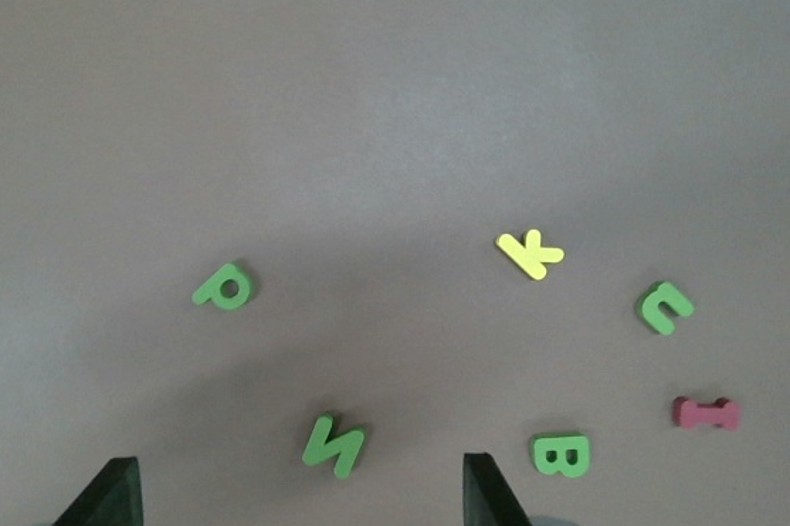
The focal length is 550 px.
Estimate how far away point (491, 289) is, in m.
0.316
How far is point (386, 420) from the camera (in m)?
0.326
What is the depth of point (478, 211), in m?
0.313
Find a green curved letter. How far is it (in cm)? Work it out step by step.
Position in the image: (650, 308)
Endpoints: (647, 324), (679, 292)
Size in pixels = √((679 − 647)² + (324 − 292)²) = 45 px
Actual size ≈ 2.5 cm
Distance from the camera = focal length × actual size / size in pixels = 550 × 2.5 / 45 = 30.6 cm
